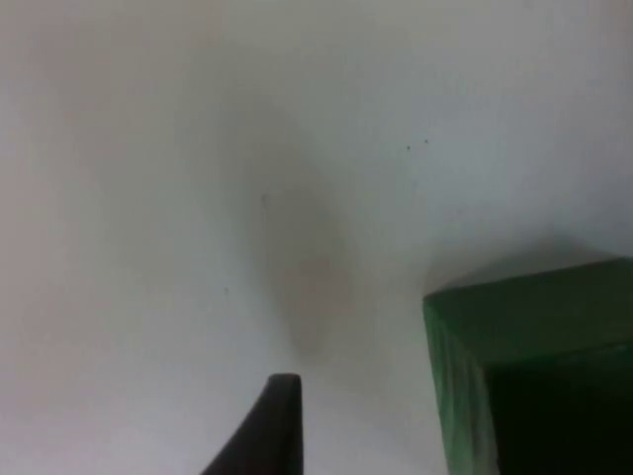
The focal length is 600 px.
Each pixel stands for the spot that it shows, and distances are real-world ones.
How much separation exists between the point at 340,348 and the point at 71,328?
0.209 feet

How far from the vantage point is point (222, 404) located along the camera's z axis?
14.7 cm

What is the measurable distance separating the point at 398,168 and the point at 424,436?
6.6 cm

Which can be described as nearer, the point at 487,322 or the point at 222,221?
the point at 487,322

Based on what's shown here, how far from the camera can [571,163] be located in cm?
14.2

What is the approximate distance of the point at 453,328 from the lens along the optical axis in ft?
0.386

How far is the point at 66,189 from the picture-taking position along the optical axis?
0.459 feet

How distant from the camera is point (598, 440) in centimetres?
9.9

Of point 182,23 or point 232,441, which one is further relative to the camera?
point 182,23

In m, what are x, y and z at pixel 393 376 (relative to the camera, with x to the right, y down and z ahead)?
(0.018, 0.031, 0.148)

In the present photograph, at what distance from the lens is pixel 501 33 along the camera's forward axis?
0.138 metres

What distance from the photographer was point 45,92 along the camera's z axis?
0.450 feet

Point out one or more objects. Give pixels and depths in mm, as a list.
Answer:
- green cube (534,365): 97 mm

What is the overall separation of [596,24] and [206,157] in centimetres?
9.4

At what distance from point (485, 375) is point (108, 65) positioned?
0.340 ft

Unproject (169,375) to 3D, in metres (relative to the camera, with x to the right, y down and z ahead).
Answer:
(-0.036, 0.030, 0.146)

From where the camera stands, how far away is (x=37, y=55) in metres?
0.136

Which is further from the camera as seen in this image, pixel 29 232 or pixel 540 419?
pixel 29 232
